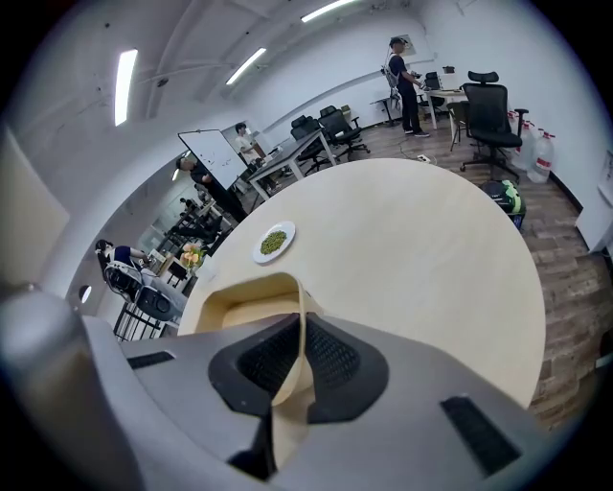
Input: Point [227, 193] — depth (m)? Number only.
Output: 1.645
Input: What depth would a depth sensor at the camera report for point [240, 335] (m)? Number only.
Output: 0.069
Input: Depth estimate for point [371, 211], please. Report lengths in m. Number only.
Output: 0.305
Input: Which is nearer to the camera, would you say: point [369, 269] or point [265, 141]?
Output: point [369, 269]
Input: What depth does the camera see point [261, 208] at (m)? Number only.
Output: 0.703
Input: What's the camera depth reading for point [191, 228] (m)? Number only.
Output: 2.324
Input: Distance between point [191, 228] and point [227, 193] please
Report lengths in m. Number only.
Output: 1.437
